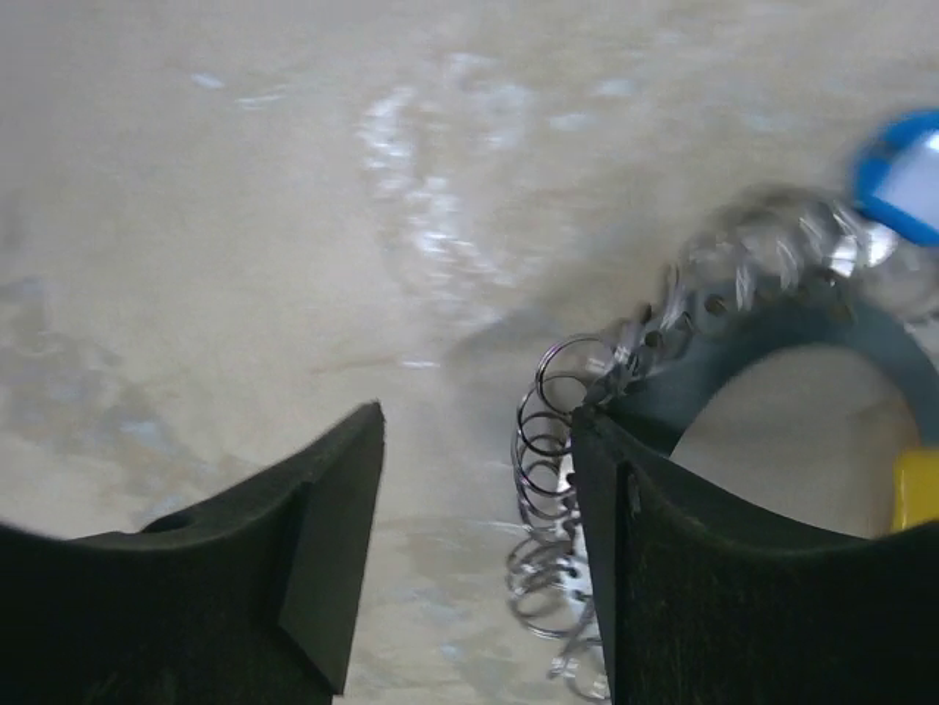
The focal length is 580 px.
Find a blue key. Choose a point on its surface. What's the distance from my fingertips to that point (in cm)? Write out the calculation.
Where the fingertips would meet: at (474, 421), depth ≈ 15.0 cm
Blue key: at (903, 175), depth ≈ 10.0 cm
Forward = object depth - fingertip depth = 10.0 - 15.0 = -5.0 cm
Right of the fingertips ≈ 7.5 cm
Down from the fingertips ≈ -4.8 cm
Total distance = sqrt(forward^2 + right^2 + down^2) = sqrt((-5.0)^2 + 7.5^2 + (-4.8)^2) = 10.2 cm
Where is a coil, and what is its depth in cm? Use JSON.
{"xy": [556, 492], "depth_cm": 15.8}
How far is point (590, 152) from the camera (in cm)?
12.2
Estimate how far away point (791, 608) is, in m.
0.051
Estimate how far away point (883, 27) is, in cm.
9.7
